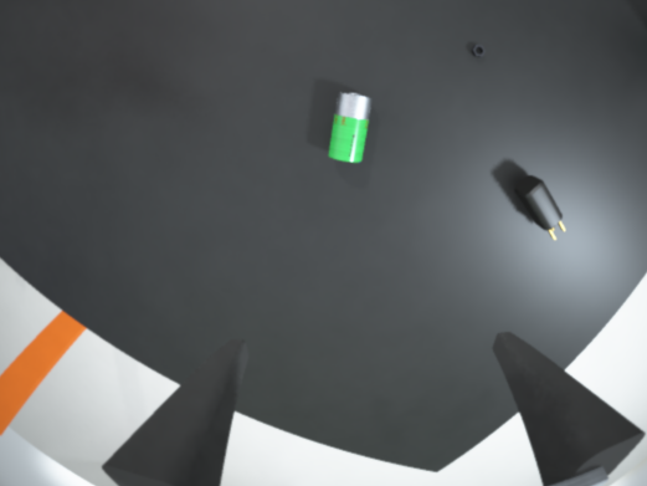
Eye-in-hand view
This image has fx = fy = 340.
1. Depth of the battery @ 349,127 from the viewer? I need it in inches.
~9.3 inches
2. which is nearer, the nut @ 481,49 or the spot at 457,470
the nut @ 481,49
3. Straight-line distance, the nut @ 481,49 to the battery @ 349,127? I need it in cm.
~13.1 centimeters
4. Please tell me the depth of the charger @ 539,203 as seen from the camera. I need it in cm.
~24.6 centimeters
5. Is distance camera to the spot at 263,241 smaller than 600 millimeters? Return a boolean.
true
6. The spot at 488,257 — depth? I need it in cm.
~30.2 centimeters
